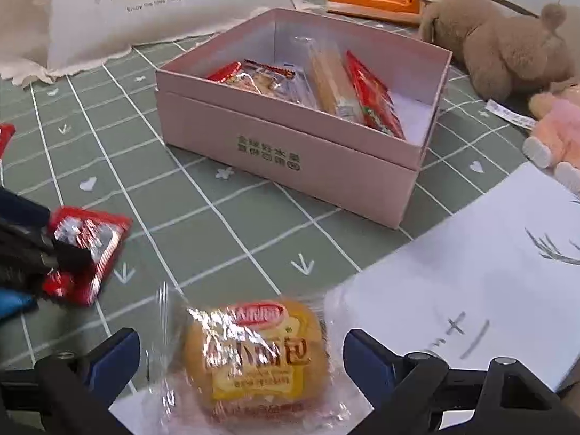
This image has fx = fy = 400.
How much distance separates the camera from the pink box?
26cm
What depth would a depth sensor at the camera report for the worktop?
23cm
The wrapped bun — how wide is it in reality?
7cm
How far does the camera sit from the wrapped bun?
17cm
